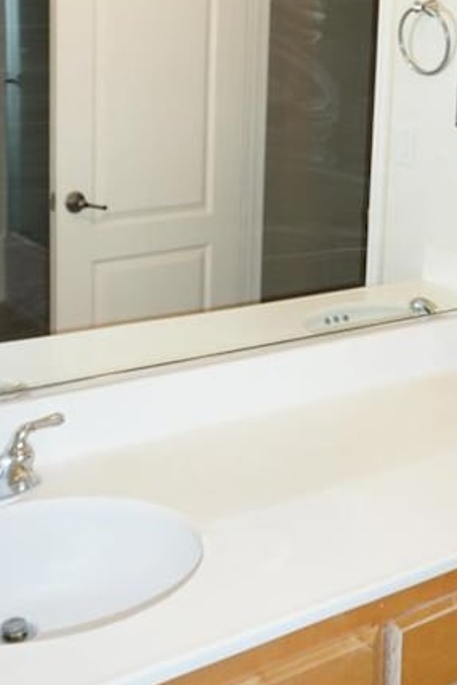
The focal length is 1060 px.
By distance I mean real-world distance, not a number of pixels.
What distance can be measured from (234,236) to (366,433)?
42 cm

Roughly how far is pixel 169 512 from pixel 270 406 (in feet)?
1.43

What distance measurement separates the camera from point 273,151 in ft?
6.40

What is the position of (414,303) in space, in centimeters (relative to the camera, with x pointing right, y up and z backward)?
(38, 8, -216)

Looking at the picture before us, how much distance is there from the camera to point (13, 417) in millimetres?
1687

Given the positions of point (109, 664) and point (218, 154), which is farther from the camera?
point (218, 154)

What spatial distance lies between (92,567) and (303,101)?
3.00ft

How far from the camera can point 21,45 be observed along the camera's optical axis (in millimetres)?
1639

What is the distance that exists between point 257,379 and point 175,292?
0.21 m

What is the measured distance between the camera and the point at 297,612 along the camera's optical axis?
1344 millimetres

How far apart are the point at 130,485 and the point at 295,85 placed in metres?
0.79

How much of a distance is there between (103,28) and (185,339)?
551 mm

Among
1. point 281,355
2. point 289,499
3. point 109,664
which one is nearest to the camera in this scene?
point 109,664

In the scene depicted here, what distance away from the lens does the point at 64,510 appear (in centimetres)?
157

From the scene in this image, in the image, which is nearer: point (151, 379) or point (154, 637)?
point (154, 637)

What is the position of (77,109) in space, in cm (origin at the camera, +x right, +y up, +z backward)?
(-25, 38, -172)

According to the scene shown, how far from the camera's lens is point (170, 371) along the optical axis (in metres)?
1.83

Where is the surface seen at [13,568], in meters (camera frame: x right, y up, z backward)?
(-0.29, -0.30, -1.54)

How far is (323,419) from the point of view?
1928 millimetres

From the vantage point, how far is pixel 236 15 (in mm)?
1841

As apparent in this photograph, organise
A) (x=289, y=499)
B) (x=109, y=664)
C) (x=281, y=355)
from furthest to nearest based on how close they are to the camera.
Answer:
(x=281, y=355) > (x=289, y=499) > (x=109, y=664)

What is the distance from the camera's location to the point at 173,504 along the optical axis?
5.21 ft

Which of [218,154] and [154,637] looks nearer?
[154,637]
